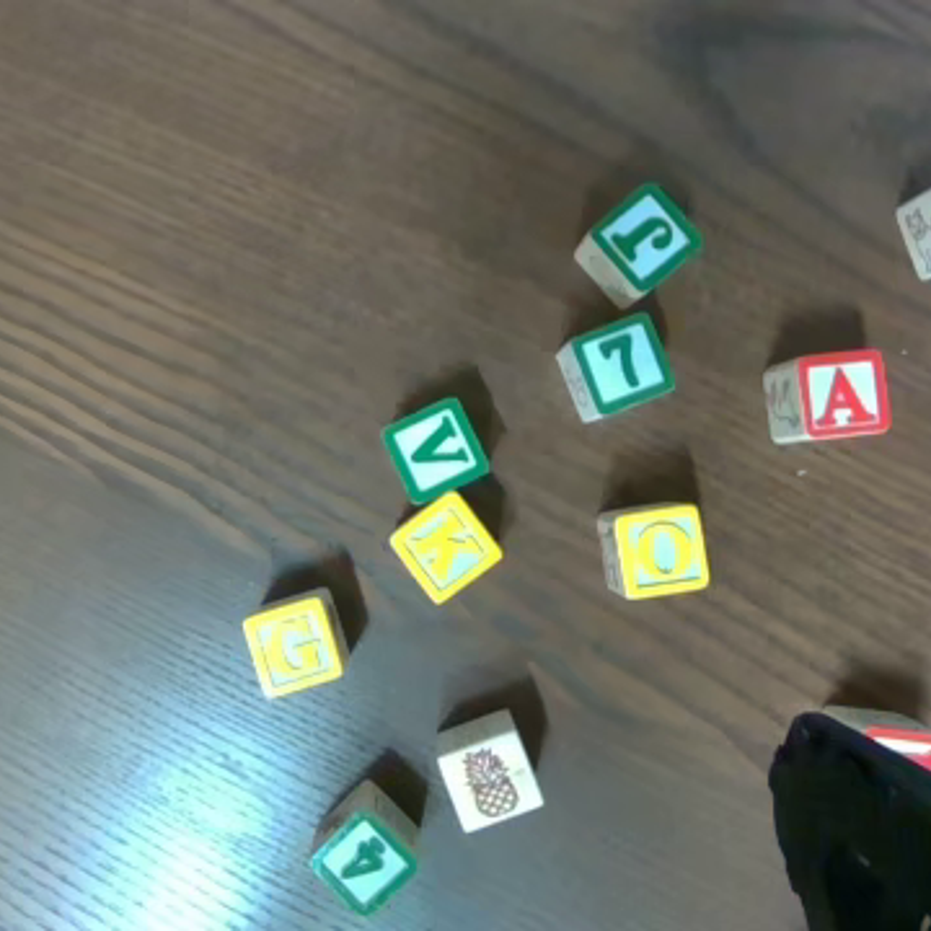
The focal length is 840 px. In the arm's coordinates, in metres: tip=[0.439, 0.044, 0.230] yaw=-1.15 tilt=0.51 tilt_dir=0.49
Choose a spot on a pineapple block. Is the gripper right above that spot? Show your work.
Pineapple block: at (490, 774)
Spot straight below the gripper: (381, 582)
Error right in the image ≈ 0.039 m
Error up in the image ≈ -0.065 m
Image right, in the arm's axes = (cos(yaw), sin(yaw)) = (cos(-1.15), sin(-1.15)) = (0.408, -0.913)
Image up, in the arm's axes = (-sin(yaw), cos(yaw)) = (0.913, 0.408)
Move = error right × image right + error up × image up = 0.039 × (0.408, -0.913) + (-0.065) × (0.913, 0.408) = (-0.043, -0.062) m
Target = tip + move = (0.439, 0.044) + (-0.043, -0.062) = (0.396, -0.018) m
Length of the move = √((-0.043)² + (-0.062)²) = 0.075 m
Lined up (within 0.02 m)? 0.075 ≥ 0.02, so no
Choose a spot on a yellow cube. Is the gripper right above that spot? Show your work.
Yellow cube: at (443, 544)
Spot straight below the gripper: (381, 582)
Error right in the image ≈ 0.023 m
Error up in the image ≈ 0.016 m
Image right, in the arm's axes = (cos(yaw), sin(yaw)) = (cos(-1.15), sin(-1.15)) = (0.408, -0.913)
Image up, in the arm's axes = (-sin(yaw), cos(yaw)) = (0.913, 0.408)
Move = error right × image right + error up × image up = 0.023 × (0.408, -0.913) + 0.016 × (0.913, 0.408) = (0.024, -0.014) m
Target = tip + move = (0.439, 0.044) + (0.024, -0.014) = (0.463, 0.030) m
Length of the move = √(0.024² + (-0.014)²) = 0.028 m
Lined up (within 0.02 m)? 0.028 ≥ 0.02, so no
